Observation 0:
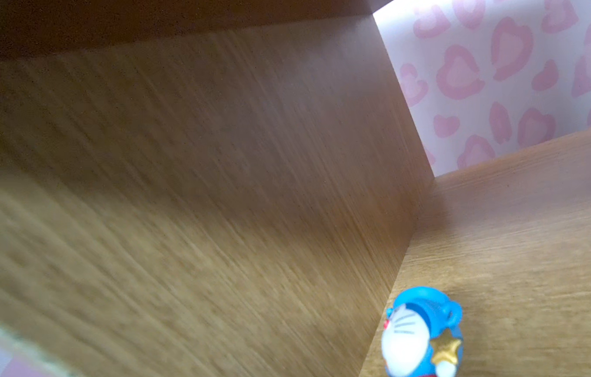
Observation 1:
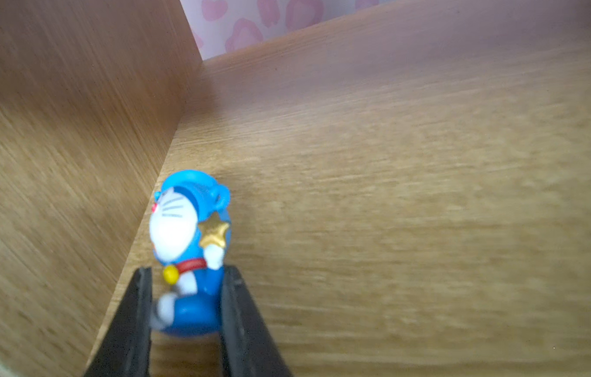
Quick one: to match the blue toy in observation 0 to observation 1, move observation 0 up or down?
Up

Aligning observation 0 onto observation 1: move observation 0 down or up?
Up

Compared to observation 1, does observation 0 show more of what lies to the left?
Yes

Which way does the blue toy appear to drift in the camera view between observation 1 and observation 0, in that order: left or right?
Right

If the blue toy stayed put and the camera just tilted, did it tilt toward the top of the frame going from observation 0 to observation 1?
No

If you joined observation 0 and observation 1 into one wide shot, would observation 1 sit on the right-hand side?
Yes

